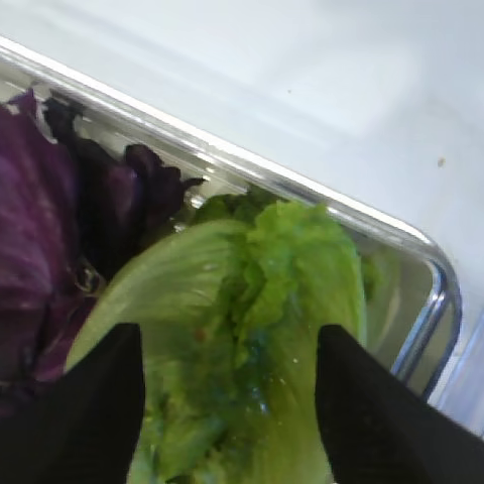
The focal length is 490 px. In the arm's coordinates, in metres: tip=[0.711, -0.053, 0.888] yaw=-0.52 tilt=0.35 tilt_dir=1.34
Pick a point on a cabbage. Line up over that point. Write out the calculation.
Cabbage: at (13, 212)
Going straight down, the gripper lands at: (236, 339)
Gap right in the image ≈ -0.061 m
Gap up in the image ≈ 0.036 m
Image right, in the arm's axes = (cos(yaw), sin(yaw)) = (cos(-0.52), sin(-0.52)) = (0.868, -0.497)
Image up, in the arm's axes = (-sin(yaw), cos(yaw)) = (0.497, 0.868)
Move = gap right * image right + gap up * image up = -0.061 * (0.868, -0.497) + 0.036 * (0.497, 0.868) = (-0.035, 0.062) m
Target = tip + move = (0.711, -0.053) + (-0.035, 0.062) = (0.676, 0.009) m
Length of the move = sqrt((-0.035)^2 + 0.062^2) = 0.071 m
Lined up before moving (within 0.02 m)? 0.071 >= 0.02, so no
